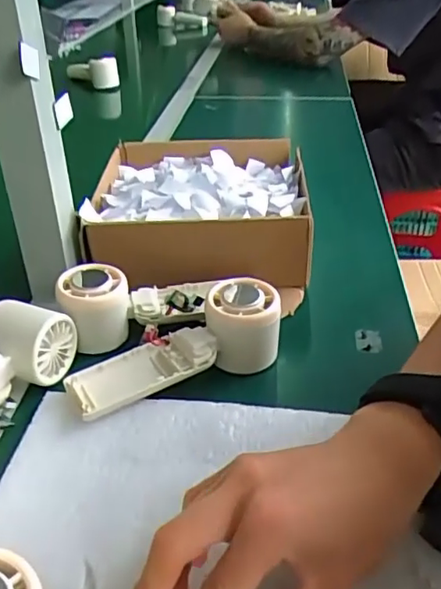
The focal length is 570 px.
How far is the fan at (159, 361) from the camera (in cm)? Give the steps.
Edges: (64, 379), (280, 317)
Actual span ~ 16.7 cm
Span in the image = sqrt((280 - 64)**2 + (379 - 317)**2) = 225 px
Distance = focal length * actual span / span in the image = 570 * 16.7 / 225 = 42.3 cm
